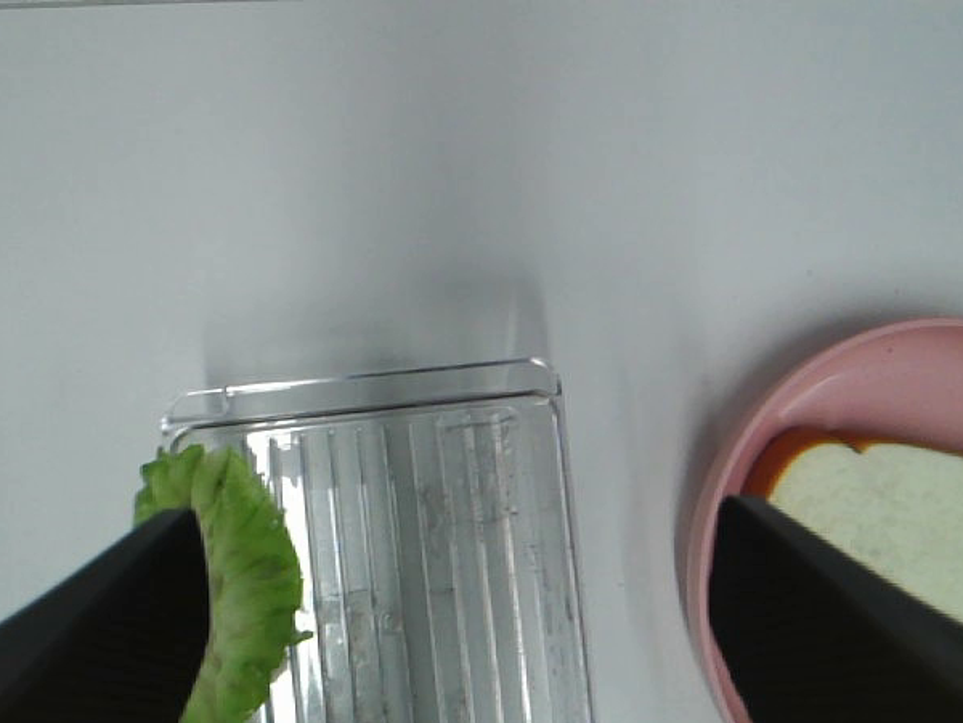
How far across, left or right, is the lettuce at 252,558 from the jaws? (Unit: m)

0.072 left

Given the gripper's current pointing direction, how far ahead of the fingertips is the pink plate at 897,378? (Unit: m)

0.200

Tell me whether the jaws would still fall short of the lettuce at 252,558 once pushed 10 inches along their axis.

No.

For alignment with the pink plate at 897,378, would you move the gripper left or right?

right

